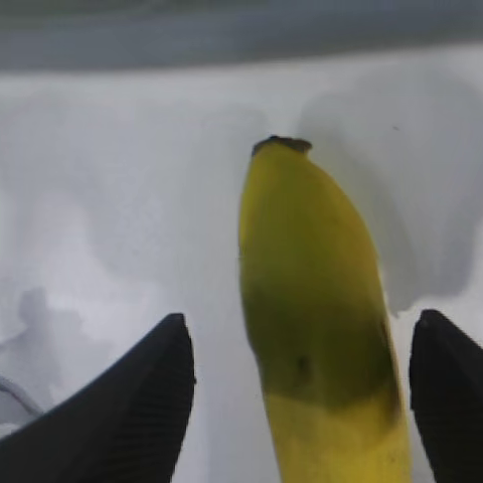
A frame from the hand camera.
**Question:** Could you work out how far sideways the hand must move to line up with the banana at pixel (x=316, y=342)?
**Answer:** right: 0.4cm

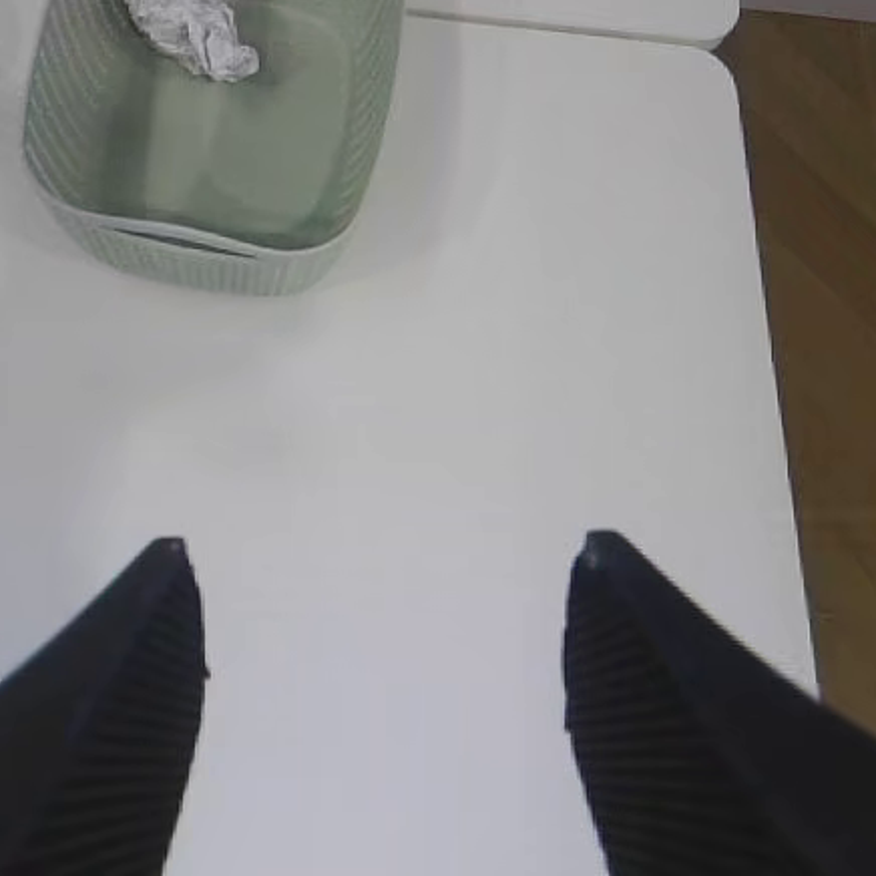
**Question:** Could you work out how far sideways the hand must move to line up with the basket at pixel (x=228, y=113)?
**Answer:** left: 7.4cm

